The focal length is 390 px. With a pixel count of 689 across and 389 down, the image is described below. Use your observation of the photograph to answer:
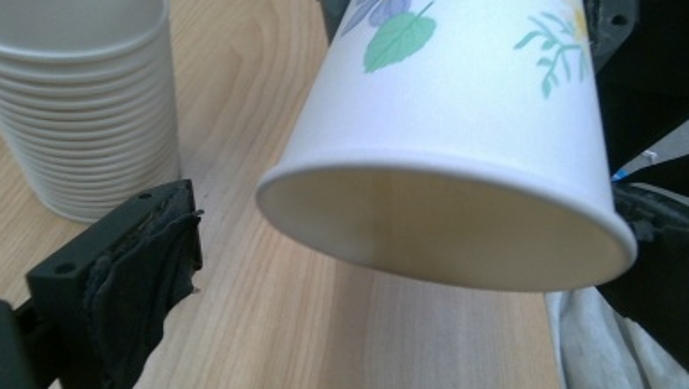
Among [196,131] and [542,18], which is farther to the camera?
[196,131]

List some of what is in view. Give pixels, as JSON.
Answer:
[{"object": "cup", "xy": [454, 99]}]

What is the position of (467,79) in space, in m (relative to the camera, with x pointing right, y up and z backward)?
(0.019, 0.018, -0.060)

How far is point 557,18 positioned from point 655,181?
0.379 metres

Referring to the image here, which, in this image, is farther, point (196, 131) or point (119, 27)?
point (196, 131)

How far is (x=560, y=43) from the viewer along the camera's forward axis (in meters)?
0.068

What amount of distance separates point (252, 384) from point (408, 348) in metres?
0.081

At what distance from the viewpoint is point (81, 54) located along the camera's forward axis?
129mm

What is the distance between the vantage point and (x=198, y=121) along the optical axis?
25.9cm

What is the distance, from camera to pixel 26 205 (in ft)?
0.647

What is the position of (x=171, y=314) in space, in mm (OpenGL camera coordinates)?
(-82, -57, -185)

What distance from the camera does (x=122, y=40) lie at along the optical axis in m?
0.136

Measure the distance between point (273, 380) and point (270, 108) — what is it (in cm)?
18.3

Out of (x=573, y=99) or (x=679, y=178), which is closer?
(x=573, y=99)

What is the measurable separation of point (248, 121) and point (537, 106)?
23.6 centimetres

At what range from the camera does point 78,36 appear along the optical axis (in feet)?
0.410

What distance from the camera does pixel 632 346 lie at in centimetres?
22.6

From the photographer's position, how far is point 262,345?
0.619ft
